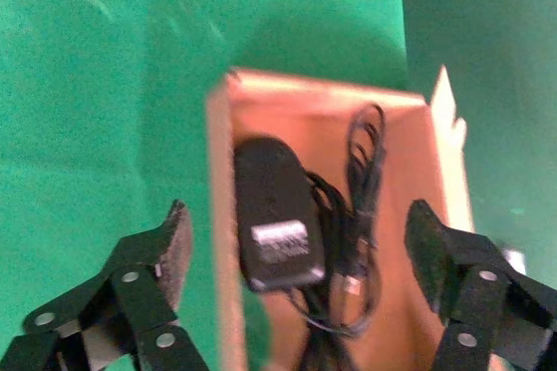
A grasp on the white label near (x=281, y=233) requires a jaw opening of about 3 centimeters.
